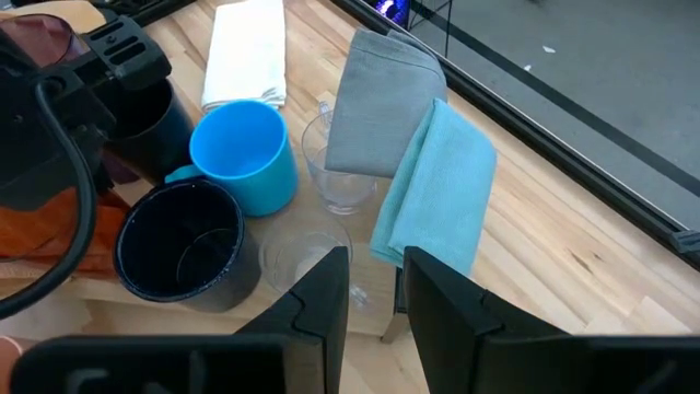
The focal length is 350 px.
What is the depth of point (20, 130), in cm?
16.6
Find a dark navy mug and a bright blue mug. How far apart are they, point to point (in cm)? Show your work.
Dark navy mug: at (181, 243), depth ≈ 35.5 cm
Bright blue mug: at (243, 154), depth ≈ 37.6 cm
Gap in the image plane ≈ 10.8 cm
Depth gap = 37.6 − 35.5 = 2.1 cm
Total distance = √(gap in the image plane² + depth gap²) = √(10.8² + 2.1²) = 11.0 cm
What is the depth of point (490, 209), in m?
0.434
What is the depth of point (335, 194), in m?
0.391
